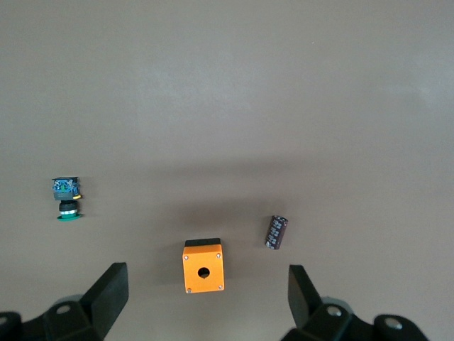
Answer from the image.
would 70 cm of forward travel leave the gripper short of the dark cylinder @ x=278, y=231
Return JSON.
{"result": false}
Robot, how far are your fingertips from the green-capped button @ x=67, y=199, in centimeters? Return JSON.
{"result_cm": 42.8}
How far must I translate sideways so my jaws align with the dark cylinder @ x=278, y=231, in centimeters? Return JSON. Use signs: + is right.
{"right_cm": 11.1}
